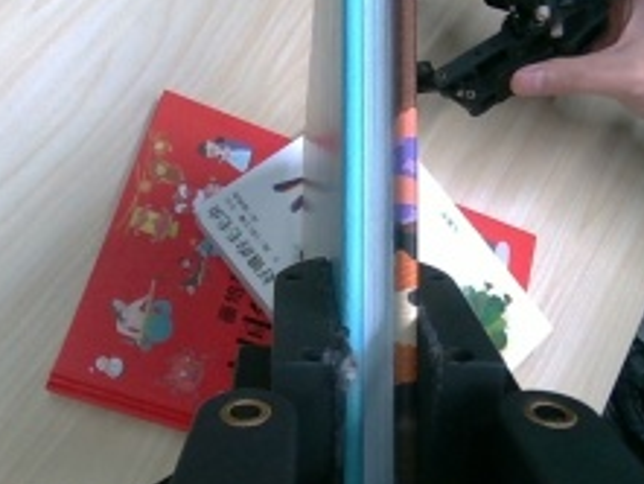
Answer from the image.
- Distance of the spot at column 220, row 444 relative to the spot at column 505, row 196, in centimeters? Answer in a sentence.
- In the real scene, the spot at column 505, row 196 and the spot at column 220, row 444 are separated by 38.0 centimetres, point to point.
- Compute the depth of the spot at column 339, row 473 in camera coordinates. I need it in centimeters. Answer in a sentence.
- The distance between the lens and the spot at column 339, row 473 is 8.0 centimetres.
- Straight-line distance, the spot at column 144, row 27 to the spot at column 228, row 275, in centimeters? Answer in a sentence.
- The actual distance between the spot at column 144, row 27 and the spot at column 228, row 275 is close to 15.9 centimetres.
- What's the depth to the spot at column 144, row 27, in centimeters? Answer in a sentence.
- By my estimate, the spot at column 144, row 27 is 37.6 centimetres from the camera.
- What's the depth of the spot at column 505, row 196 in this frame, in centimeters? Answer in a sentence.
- The distance between the camera and the spot at column 505, row 196 comes out to 41.8 centimetres.
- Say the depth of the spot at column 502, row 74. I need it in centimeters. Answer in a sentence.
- The spot at column 502, row 74 is at a depth of 35.7 centimetres.
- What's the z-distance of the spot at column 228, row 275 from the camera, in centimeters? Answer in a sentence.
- From the viewpoint of this photo, the spot at column 228, row 275 is 34.2 centimetres away.
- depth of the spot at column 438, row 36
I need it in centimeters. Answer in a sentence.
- The scene depth at the spot at column 438, row 36 is 43.6 centimetres.
